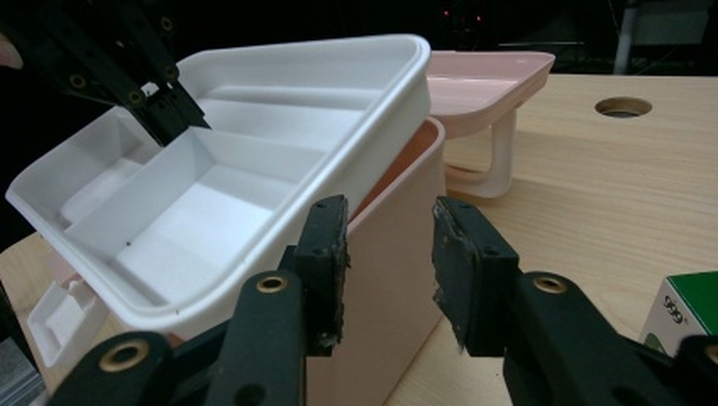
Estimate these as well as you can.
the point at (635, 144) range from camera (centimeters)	33
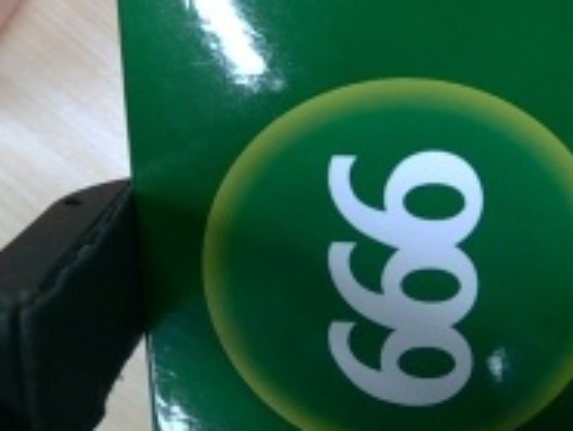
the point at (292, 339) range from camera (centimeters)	9
